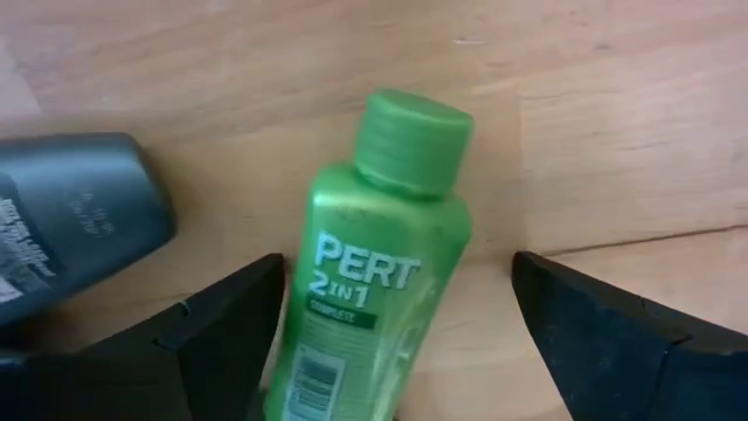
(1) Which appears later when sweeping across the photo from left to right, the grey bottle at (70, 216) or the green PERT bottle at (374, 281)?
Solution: The green PERT bottle
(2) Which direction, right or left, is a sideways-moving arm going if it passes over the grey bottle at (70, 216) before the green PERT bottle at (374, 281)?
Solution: Right
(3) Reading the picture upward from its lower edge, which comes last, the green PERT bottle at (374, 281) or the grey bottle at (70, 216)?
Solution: The grey bottle
